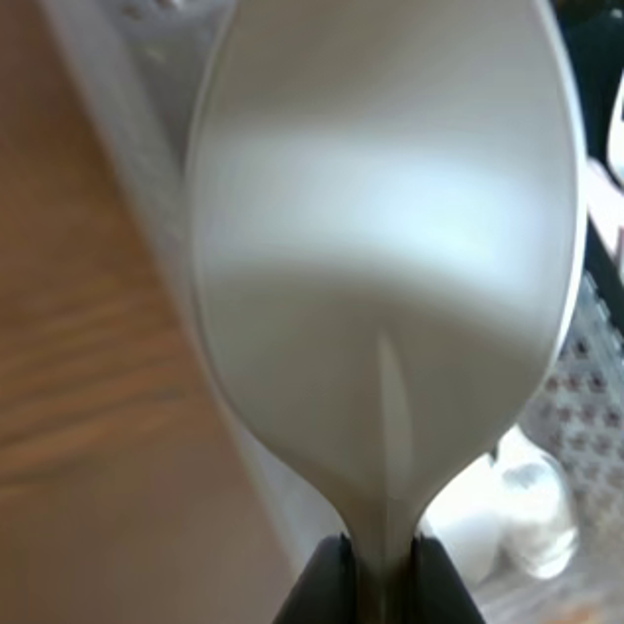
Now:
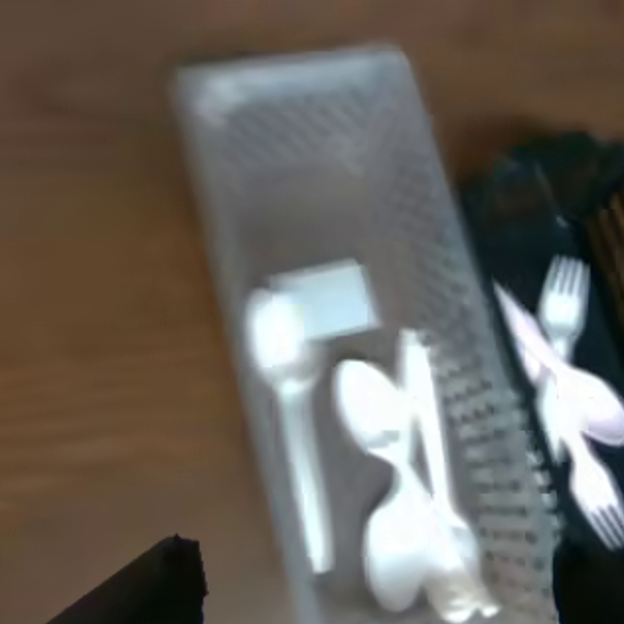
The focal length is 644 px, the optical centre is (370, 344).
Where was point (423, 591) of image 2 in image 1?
[503, 551]
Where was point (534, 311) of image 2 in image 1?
[602, 153]
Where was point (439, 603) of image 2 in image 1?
[526, 559]
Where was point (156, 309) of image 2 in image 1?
[77, 250]
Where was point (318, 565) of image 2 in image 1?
hidden
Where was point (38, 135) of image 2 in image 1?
out of view
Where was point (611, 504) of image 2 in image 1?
out of view
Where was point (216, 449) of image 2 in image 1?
[198, 422]
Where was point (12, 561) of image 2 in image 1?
out of view
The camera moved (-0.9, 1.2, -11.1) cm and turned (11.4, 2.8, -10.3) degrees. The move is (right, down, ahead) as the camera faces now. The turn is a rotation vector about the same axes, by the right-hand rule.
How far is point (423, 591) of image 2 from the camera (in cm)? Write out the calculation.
Match in image 1: (503, 551)
Lens distortion: small
Corrected for the turn = (503, 551) rotated by (-11.4, -2.8, 10.3) degrees = (427, 721)
Parallax in y = 721 − 591 = 130 px
Pixels from centre = 721 − 344 = 377 px
Depth = (focal length × move down − pixels from centre × move ahead) / parallax = (644 × 1.2 − 377 × (-11.1)) / 130 = (772.8 − (-4184.7)) / 130 = 4957.5 / 130 = 38.1 cm
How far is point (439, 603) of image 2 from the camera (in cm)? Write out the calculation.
Match in image 1: (526, 559)
Lens distortion: small
Corrected for the turn = (526, 559) rotated by (-11.4, -2.8, 10.3) degrees = (450, 735)
Parallax in y = 735 − 603 = 132 px
Pixels from centre = 735 − 344 = 391 px
Depth = (focal length × move down − pixels from centre × move ahead) / parallax = (644 × 1.2 − 391 × (-11.1)) / 132 = (772.8 − (-4340.1)) / 132 = 5112.9 / 132 = 38.7 cm
